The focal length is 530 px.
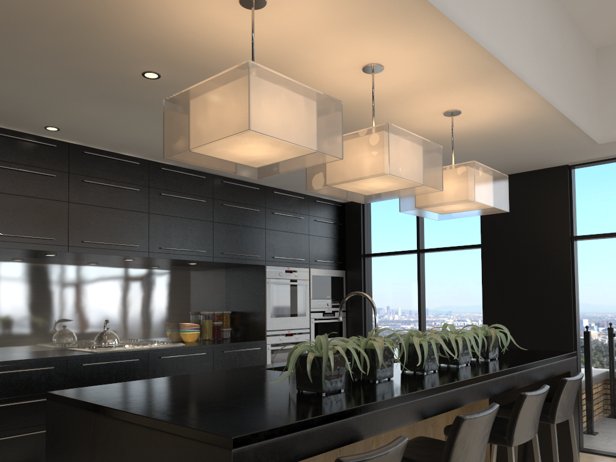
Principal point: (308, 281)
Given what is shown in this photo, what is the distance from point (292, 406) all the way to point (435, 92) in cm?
236

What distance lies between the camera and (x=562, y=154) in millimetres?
4749

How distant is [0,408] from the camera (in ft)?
12.5

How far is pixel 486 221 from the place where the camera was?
18.5ft

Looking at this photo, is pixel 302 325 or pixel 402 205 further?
pixel 302 325

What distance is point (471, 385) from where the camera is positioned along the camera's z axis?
247cm

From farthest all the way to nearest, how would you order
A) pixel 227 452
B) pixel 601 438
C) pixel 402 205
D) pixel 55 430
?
pixel 601 438, pixel 402 205, pixel 55 430, pixel 227 452

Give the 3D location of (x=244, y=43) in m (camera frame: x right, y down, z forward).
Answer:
(-0.32, -1.20, 2.67)

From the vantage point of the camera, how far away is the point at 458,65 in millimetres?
2947

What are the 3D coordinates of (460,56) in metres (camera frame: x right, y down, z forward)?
(0.82, -1.21, 2.84)

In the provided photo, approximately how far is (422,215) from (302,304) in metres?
2.63

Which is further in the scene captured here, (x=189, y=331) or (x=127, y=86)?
(x=189, y=331)

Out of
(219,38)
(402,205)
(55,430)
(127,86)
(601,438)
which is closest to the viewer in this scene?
(55,430)

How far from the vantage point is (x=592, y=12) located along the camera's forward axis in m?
3.99

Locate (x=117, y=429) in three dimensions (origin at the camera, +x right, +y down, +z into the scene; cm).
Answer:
(-65, 50, 180)

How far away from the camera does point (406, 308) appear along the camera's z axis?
6368mm

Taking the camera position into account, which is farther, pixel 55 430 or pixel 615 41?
pixel 615 41

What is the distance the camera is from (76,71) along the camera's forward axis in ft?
9.76

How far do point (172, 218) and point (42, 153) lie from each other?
1.23m

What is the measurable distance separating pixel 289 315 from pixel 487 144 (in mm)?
2804

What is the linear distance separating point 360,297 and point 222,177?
7.78 ft

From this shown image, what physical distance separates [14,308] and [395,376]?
11.6 ft

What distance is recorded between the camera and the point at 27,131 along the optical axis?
13.1 ft
